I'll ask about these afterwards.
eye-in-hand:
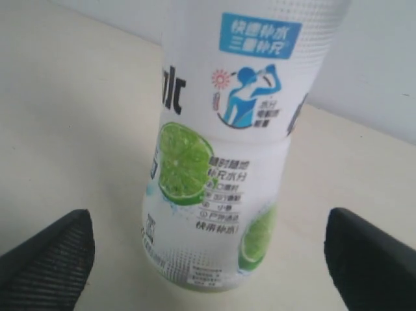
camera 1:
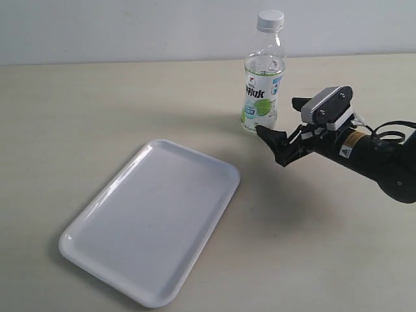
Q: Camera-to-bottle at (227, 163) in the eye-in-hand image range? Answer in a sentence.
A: It's 12.2 cm away.
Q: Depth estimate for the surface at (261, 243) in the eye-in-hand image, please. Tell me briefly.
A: Depth: 15.4 cm.
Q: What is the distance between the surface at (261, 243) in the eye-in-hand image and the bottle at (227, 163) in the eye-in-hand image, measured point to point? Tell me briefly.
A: Around 5.5 cm, point to point.
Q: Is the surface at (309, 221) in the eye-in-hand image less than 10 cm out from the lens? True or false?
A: false
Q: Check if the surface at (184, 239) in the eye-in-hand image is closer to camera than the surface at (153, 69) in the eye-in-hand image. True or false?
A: true
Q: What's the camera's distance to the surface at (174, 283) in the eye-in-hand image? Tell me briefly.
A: Approximately 15.7 cm.
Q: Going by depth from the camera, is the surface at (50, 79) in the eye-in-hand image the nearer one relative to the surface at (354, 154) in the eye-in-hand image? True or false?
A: false
